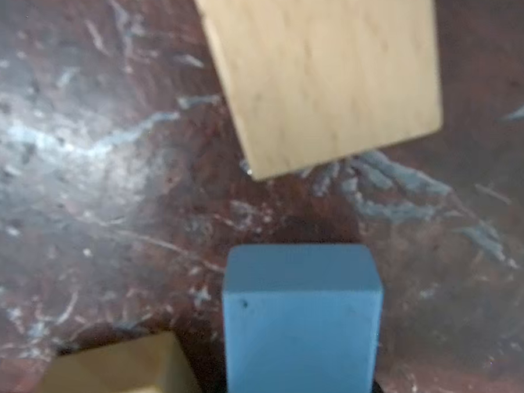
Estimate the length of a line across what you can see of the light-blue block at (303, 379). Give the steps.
Actual span ≈ 2.8 cm
Opposite edges: (227, 381), (372, 379)
Span in pixels = √((372 − 227)² + (381 − 379)²) = 145 px
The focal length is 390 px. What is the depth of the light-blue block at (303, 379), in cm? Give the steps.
Distance = focal length × actual span ÷ span in pixels = 390 × 2.8 ÷ 145 = 7.5 cm
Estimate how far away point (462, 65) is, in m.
0.07
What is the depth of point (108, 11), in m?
0.06
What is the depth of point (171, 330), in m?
0.09
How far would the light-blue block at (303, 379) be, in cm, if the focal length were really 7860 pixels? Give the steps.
Distance = focal length × actual span ÷ span in pixels = 7860 × 2.8 ÷ 145 = 151.8 cm
